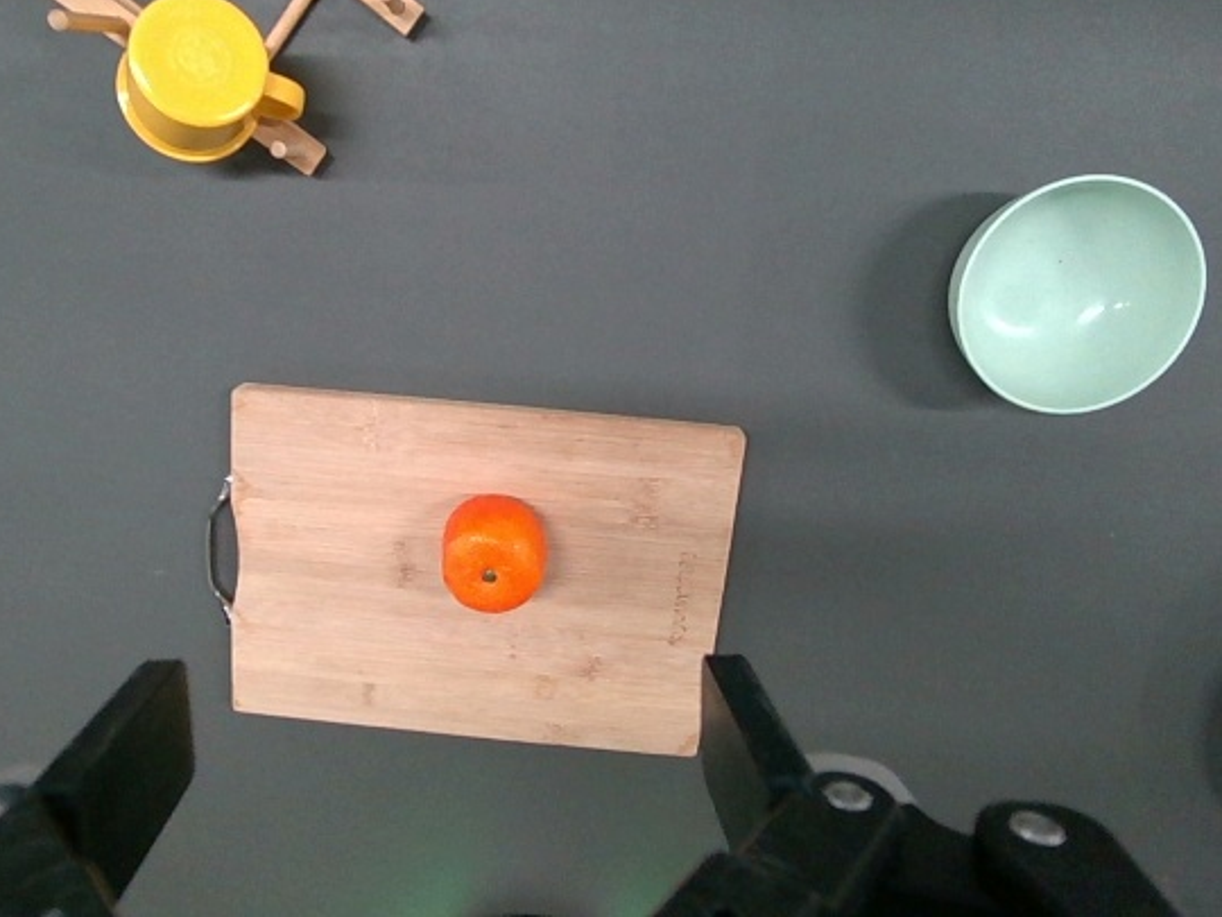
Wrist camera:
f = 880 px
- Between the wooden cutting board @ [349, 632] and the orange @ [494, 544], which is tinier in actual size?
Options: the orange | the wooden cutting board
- the orange
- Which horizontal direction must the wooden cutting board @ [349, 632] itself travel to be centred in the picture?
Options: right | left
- right
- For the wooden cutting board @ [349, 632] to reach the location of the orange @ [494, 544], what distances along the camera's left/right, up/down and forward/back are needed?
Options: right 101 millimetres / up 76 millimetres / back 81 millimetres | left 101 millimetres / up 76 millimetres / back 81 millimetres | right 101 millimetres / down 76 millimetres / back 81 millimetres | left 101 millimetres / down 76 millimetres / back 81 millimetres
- right 101 millimetres / up 76 millimetres / back 81 millimetres
